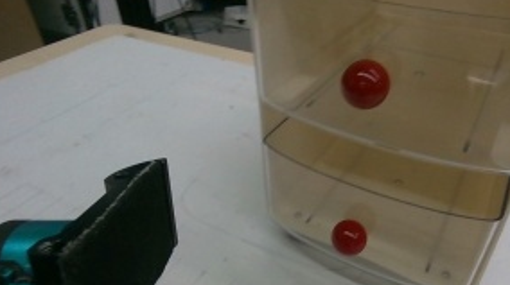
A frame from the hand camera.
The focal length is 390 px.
Planning a pinch grasp on the smaller red ball at (349, 232): how wide is it?

0.6 in.

What's the camera depth reading for the smaller red ball at (349, 232)?

7.3 in.

